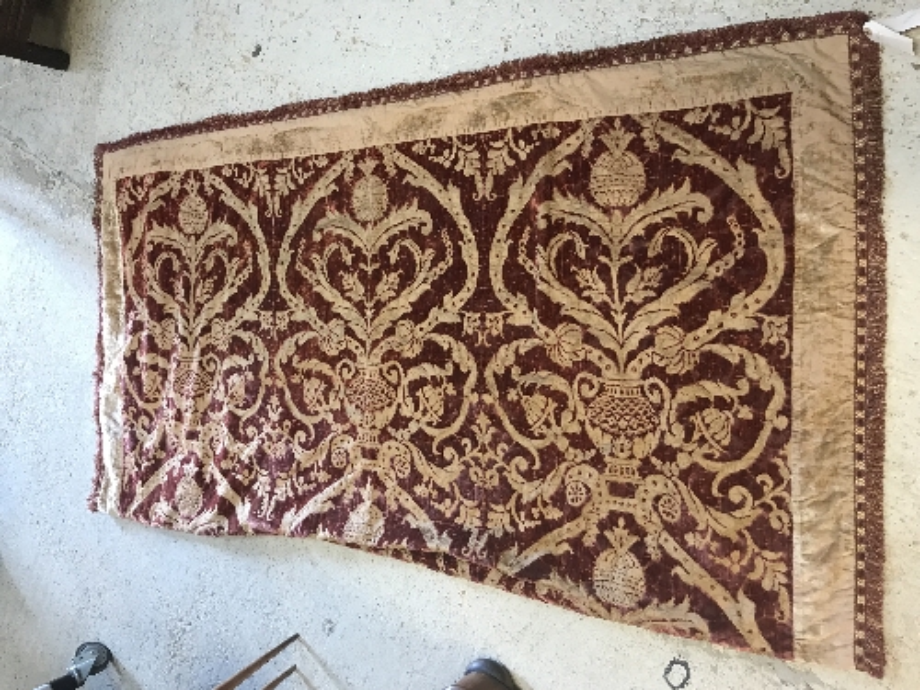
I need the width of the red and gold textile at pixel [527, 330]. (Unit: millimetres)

1191 millimetres.

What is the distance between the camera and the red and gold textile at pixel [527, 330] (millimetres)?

2716 millimetres.

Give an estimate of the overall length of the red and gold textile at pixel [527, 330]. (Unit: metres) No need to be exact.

1.75 metres.

